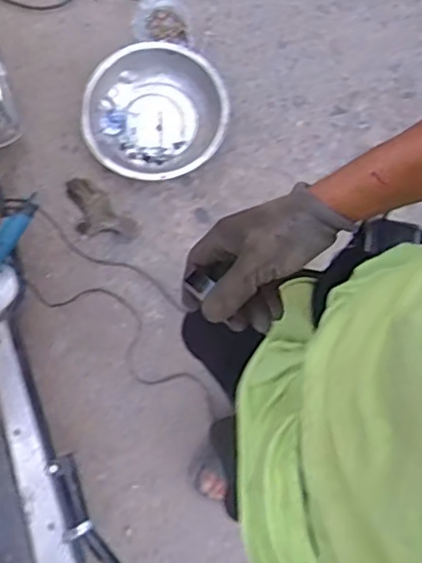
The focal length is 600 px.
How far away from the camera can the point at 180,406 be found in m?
1.50

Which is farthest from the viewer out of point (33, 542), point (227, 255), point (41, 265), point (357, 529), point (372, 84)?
point (372, 84)

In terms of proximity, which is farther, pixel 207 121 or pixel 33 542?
pixel 207 121

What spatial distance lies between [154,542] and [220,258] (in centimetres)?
109.7

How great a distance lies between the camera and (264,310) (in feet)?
1.86

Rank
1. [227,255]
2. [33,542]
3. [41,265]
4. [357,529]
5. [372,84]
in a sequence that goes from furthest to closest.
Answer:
[372,84], [41,265], [33,542], [227,255], [357,529]

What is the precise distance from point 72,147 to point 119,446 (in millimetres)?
732

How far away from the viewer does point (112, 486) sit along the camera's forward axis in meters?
1.47

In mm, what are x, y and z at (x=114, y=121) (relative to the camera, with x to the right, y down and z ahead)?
(-263, -436, 1566)

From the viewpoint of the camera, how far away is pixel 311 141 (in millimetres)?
1659

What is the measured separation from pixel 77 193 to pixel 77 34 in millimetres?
500

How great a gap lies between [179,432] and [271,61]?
3.331 feet

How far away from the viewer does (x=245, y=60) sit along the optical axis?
5.391 ft

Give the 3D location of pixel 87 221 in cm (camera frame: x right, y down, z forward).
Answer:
(-32.3, -15.8, 153.5)

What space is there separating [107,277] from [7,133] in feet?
1.43

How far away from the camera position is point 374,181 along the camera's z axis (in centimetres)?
50.0

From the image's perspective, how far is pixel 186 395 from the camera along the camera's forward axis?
149.4 centimetres

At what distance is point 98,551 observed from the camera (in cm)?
126.5

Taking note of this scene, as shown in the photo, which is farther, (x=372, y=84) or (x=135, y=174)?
(x=372, y=84)

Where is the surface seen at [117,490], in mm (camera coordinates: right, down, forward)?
(-220, 448, 1474)

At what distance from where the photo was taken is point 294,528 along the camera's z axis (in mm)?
536

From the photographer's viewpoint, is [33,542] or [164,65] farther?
[164,65]

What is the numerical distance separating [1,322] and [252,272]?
92.1 cm
